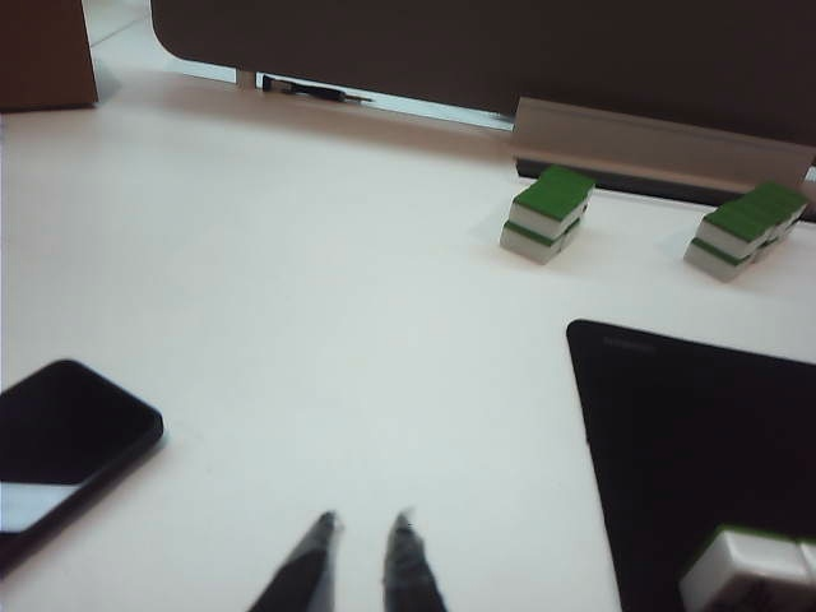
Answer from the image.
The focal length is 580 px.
Is the black phone at (64, 446) positioned less than 0.46 m from the arm's fingertips? (Y/N)
=> Y.
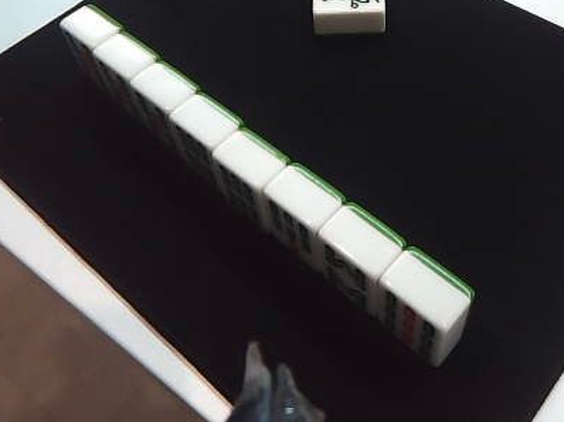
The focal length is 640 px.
Is the mahjong tile at (350, 3) positioned less than 0.6 m from the arm's fingertips? (Y/N)
=> Y.
